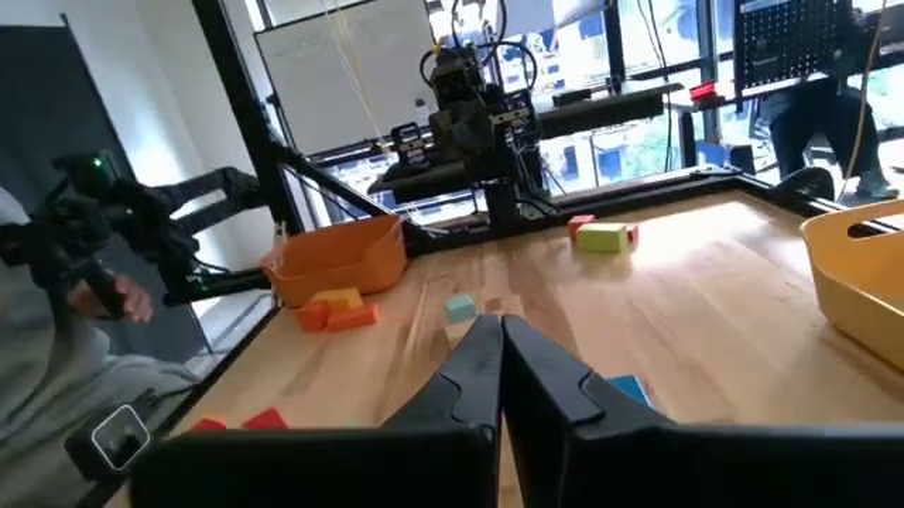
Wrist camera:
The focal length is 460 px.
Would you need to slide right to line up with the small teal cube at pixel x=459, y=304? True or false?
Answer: False
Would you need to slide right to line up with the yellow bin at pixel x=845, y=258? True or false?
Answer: True
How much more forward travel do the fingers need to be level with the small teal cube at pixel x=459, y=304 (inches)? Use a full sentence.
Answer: Along where the gripper points, the separation between its tips and the small teal cube at pixel x=459, y=304 is 13.8 in.
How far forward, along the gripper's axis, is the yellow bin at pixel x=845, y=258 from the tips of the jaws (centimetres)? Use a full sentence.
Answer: In the pointing direction, the distance still to close between the jaws and the yellow bin at pixel x=845, y=258 is 24.5 cm.
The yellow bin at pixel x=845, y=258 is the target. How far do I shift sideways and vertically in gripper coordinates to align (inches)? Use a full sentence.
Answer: To center the yellow bin at pixel x=845, y=258 on the tool axis, the gripper moves 11.6 in right and 3.0 in down.
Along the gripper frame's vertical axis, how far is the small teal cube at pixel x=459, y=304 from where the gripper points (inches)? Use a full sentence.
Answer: In the tool frame, the vertical correction needed to align with the small teal cube at pixel x=459, y=304 is 6.6 in down.
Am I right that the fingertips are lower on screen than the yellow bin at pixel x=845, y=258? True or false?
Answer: True.
